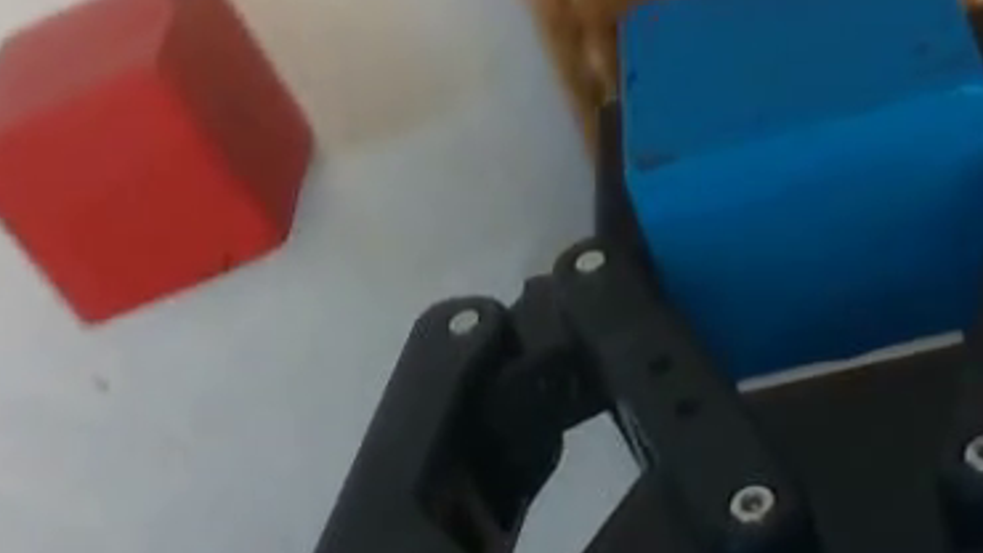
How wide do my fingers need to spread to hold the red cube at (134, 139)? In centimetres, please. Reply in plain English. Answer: My estimate is 6.6 cm.
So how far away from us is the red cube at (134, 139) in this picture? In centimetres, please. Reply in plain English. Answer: Somewhere near 31.8 cm.
